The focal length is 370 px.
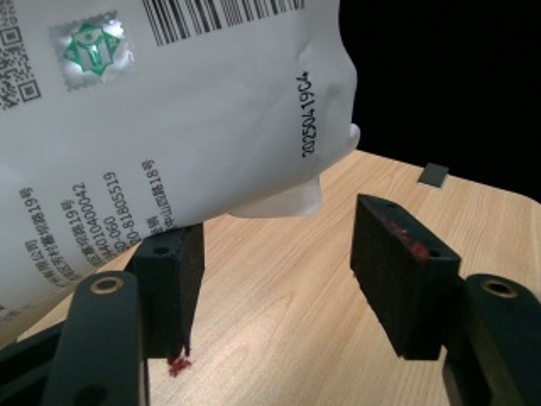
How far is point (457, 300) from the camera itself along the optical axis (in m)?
0.07

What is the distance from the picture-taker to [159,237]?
77 millimetres

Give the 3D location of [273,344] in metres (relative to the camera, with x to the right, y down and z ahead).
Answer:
(0.001, 0.076, 0.196)

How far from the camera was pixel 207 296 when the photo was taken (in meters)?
0.22

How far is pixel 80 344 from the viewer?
0.167ft

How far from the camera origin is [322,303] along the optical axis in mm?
221

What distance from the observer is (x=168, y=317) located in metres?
0.07

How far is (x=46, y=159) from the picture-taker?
0.07m

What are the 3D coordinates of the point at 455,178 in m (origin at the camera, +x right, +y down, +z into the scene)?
(0.177, -0.023, 0.361)

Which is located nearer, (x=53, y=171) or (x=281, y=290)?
(x=53, y=171)

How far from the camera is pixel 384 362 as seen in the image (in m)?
0.19

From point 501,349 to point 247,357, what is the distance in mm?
153

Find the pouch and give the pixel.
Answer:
(97, 136)

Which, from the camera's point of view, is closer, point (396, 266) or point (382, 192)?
point (396, 266)

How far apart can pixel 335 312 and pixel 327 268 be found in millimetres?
37

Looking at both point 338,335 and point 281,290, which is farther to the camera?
point 281,290

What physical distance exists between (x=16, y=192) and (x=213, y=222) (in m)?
0.21

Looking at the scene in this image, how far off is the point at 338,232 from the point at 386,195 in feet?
0.25
